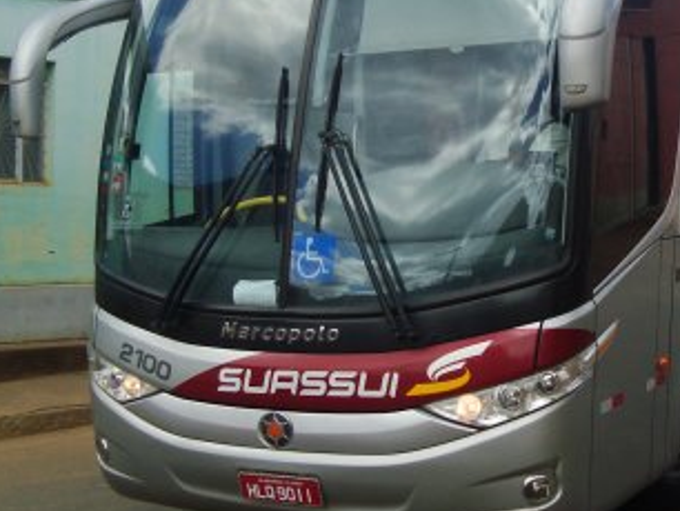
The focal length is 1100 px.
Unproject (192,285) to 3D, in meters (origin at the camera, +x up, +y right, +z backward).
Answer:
(-0.11, -0.58, -4.45)

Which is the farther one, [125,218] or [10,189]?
[10,189]

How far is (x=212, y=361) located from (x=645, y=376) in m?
1.77

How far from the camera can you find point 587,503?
410 cm

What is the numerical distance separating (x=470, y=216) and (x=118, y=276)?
63.1 inches

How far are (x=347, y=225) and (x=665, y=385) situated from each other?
5.44ft

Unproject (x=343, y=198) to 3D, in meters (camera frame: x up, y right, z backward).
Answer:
(0.21, 0.01, -4.17)

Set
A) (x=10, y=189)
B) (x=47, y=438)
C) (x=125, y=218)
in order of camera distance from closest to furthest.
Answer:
1. (x=125, y=218)
2. (x=47, y=438)
3. (x=10, y=189)

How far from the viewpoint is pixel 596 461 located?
4.13 meters

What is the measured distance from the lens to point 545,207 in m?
3.99

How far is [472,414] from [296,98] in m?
1.41

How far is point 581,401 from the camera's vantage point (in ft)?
13.1

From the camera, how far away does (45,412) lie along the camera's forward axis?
8614 mm

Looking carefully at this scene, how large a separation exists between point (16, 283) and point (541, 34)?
747 cm

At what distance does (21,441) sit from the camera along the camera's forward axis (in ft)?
27.2

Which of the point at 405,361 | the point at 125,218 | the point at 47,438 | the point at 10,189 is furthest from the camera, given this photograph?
the point at 10,189

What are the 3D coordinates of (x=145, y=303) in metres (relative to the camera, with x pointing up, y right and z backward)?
(-0.19, -0.78, -4.58)

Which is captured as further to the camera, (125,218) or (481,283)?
(125,218)

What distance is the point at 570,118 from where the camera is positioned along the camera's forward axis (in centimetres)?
403

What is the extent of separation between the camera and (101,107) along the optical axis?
434 inches

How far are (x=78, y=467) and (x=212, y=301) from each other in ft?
10.5

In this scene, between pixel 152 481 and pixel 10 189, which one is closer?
pixel 152 481

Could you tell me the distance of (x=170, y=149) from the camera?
4.75 metres
